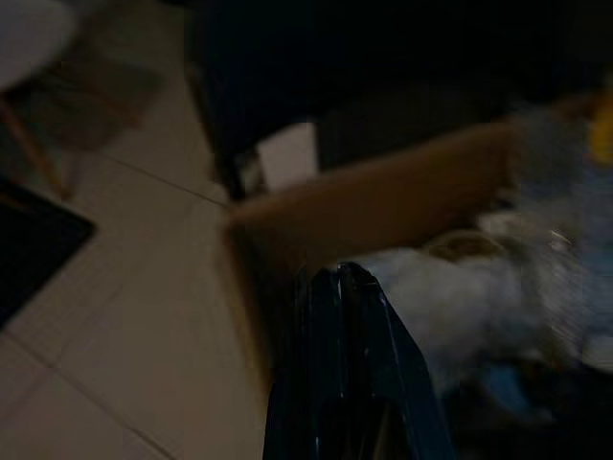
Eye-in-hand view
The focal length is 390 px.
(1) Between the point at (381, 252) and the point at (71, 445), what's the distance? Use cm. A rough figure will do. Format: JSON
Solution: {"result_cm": 77}
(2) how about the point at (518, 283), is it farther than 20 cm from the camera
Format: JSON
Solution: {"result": true}
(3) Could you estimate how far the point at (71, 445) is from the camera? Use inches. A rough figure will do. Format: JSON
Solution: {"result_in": 31}
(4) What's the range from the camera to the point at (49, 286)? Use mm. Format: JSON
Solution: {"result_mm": 951}
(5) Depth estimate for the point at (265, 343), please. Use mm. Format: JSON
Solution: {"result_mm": 253}
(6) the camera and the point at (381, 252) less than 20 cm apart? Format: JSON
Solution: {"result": false}
